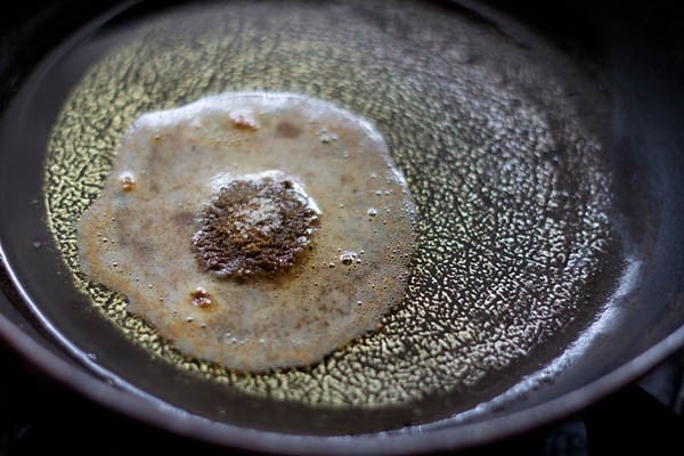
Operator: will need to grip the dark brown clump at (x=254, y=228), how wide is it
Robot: Approximately 1.8in.
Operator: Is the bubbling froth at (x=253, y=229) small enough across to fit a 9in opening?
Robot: Yes.
